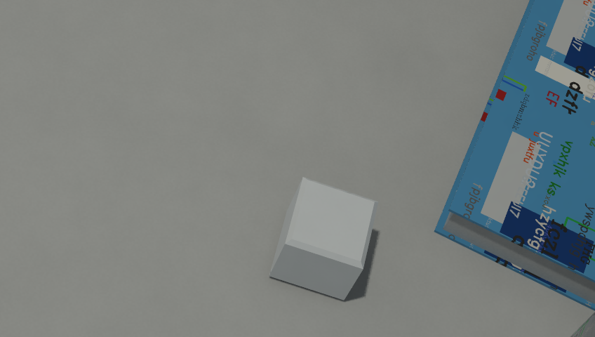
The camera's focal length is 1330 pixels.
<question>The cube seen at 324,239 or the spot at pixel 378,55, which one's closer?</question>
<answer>cube seen at 324,239</answer>
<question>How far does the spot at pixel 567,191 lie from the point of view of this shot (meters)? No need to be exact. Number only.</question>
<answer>0.40</answer>
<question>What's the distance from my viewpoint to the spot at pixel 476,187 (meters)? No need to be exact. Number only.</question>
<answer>0.39</answer>
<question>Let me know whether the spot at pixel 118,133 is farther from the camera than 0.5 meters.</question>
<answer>No</answer>
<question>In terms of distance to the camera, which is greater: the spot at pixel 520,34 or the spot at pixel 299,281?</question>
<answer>spot at pixel 520,34</answer>
